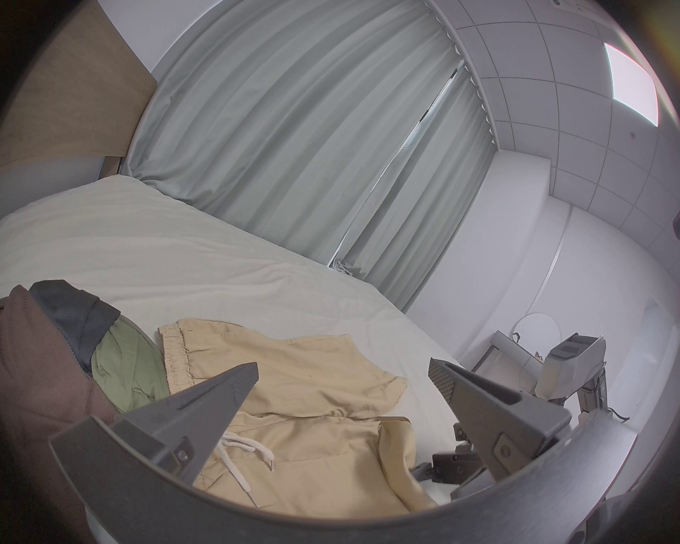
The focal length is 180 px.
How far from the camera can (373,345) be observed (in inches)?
23.21

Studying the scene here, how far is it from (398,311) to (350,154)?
1.14 m

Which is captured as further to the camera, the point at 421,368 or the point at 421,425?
the point at 421,368

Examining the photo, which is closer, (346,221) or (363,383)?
(363,383)

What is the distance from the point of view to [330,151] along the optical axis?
3.220 ft

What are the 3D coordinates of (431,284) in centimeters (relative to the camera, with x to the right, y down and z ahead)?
(111.2, 15.0, 207.5)

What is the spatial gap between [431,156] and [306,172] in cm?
109.7

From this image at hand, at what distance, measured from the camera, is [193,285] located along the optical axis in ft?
1.09

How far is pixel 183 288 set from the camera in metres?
0.31

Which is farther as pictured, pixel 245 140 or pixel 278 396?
pixel 245 140

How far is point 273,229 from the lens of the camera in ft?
3.52

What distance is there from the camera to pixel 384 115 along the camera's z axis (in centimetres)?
100.0

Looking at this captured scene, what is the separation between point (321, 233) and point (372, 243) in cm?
44.7

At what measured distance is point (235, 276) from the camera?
483mm

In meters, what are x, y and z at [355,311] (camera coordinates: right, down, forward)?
(0.068, 0.173, 0.803)

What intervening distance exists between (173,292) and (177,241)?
0.24m

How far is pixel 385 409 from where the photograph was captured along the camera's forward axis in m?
0.30

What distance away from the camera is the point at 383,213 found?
4.504ft

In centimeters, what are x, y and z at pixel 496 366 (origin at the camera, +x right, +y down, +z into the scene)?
(191.7, 115.3, 166.5)

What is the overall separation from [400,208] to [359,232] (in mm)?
410

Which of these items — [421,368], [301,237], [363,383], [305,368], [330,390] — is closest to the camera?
[330,390]

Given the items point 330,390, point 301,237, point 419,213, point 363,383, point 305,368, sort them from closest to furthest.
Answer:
point 330,390
point 305,368
point 363,383
point 301,237
point 419,213

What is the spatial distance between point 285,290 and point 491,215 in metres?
2.44
